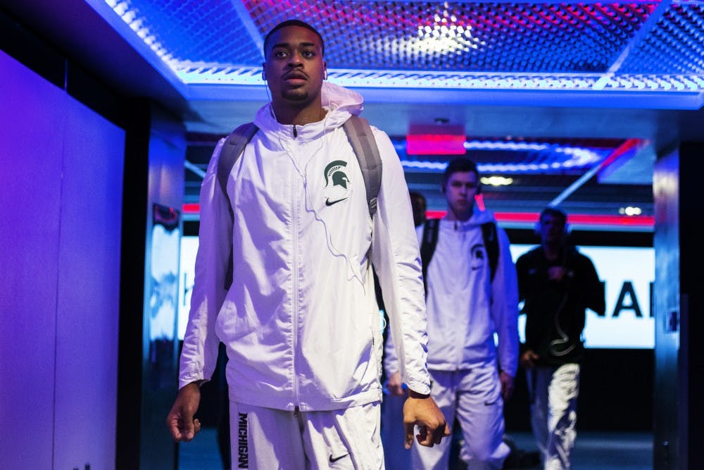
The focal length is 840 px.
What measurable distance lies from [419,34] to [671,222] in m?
2.92

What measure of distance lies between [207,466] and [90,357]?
2.59 m

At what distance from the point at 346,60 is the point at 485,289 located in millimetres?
1484

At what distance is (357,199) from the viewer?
2.15 m

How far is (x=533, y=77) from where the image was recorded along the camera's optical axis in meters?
4.91

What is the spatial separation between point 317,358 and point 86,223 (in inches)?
107

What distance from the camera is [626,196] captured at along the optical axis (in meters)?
9.16

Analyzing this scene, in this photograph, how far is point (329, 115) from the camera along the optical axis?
87.7 inches

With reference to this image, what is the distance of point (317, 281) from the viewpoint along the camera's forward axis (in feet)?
6.74

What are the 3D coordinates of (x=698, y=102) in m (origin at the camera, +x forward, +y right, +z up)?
(4.98, 2.04, 0.78)

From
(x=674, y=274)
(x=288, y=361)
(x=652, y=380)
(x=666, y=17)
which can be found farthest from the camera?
(x=652, y=380)

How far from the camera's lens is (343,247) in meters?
2.10

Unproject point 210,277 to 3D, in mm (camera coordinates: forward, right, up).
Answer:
(2219, -373, -111)

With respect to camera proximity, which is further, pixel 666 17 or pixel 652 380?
pixel 652 380

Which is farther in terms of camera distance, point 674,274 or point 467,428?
point 674,274

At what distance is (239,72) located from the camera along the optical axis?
16.1 ft

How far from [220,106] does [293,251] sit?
10.8ft

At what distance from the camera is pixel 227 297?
215 centimetres

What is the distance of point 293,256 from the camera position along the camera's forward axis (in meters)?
2.07

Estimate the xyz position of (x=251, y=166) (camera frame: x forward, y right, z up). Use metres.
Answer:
(2.18, -0.26, 0.18)

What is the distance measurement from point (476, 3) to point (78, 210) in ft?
7.21

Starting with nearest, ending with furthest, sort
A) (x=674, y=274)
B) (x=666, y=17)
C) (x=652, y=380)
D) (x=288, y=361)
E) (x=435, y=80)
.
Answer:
(x=288, y=361) < (x=666, y=17) < (x=435, y=80) < (x=674, y=274) < (x=652, y=380)

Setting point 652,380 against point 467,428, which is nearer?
point 467,428
